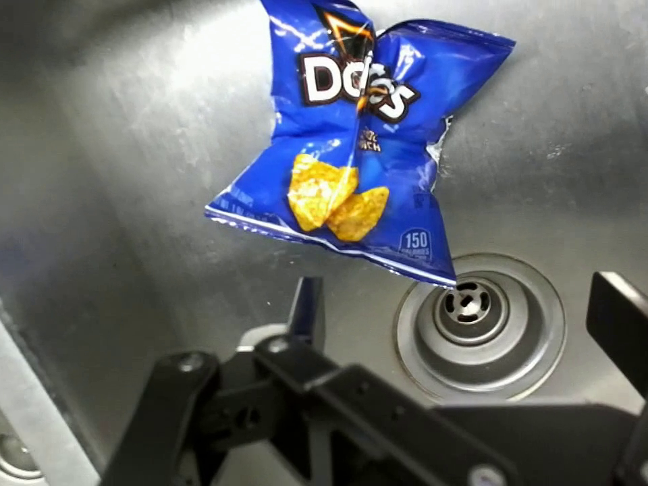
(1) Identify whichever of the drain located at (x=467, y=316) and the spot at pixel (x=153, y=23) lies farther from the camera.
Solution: the drain located at (x=467, y=316)
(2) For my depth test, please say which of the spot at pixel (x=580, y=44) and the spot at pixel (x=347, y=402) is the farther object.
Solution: the spot at pixel (x=580, y=44)
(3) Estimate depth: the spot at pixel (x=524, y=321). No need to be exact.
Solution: about 34 centimetres
